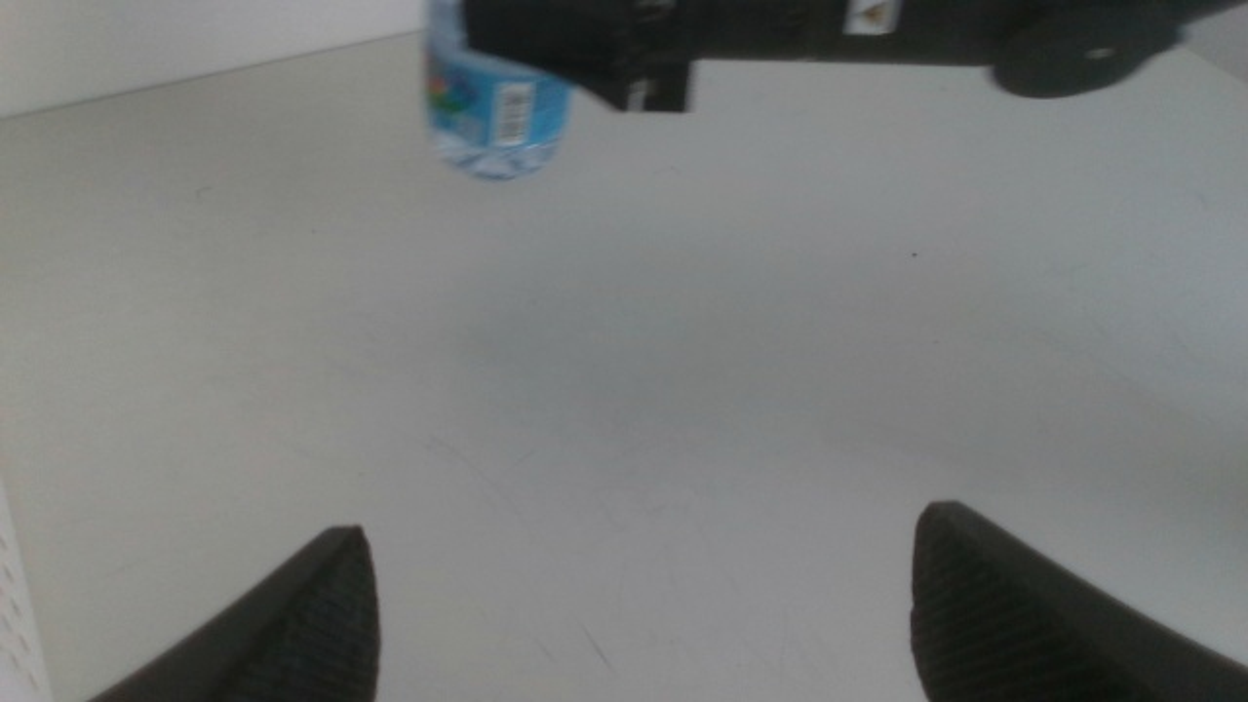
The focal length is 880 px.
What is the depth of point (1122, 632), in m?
0.082
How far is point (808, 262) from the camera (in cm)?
50.9
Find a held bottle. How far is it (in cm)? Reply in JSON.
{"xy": [492, 98], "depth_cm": 35.0}
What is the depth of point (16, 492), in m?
0.382
